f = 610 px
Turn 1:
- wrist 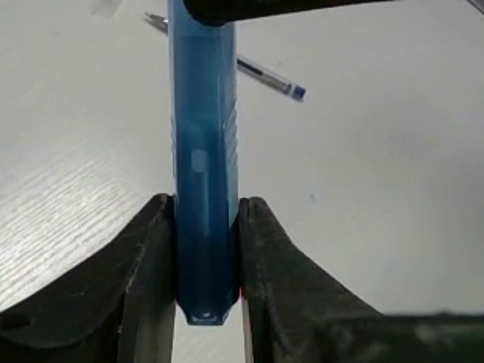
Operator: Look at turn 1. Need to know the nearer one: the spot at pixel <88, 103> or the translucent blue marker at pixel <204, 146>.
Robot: the translucent blue marker at pixel <204, 146>
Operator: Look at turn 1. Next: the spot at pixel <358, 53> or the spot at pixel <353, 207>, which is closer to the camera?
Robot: the spot at pixel <353, 207>
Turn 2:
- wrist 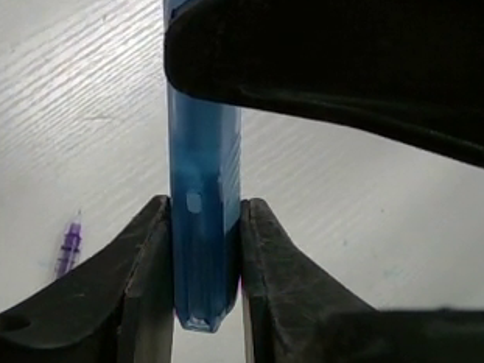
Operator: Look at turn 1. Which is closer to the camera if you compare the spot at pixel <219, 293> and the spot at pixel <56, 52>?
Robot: the spot at pixel <219, 293>
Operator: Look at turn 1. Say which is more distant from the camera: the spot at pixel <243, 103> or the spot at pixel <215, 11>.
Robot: the spot at pixel <243, 103>
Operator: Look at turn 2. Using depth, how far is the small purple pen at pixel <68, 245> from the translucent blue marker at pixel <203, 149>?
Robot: 19.6 centimetres
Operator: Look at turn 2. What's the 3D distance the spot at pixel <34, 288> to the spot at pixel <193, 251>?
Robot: 19.2 centimetres
